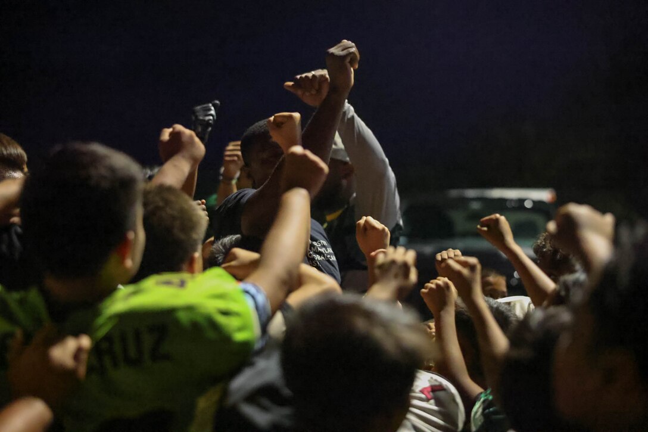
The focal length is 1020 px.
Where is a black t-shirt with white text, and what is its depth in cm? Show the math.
Location: (233, 226)
Edges: (215, 211), (337, 261)
Span in the image = √((337 − 215)² + (261 − 211)²) = 132 px
Actual span ≈ 51.0 cm
Distance from the camera = focal length × actual span ÷ span in the image = 1020 × 51.0 ÷ 132 = 394.1 cm
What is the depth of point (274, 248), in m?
2.935
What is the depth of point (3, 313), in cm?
285.6
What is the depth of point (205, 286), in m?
2.796
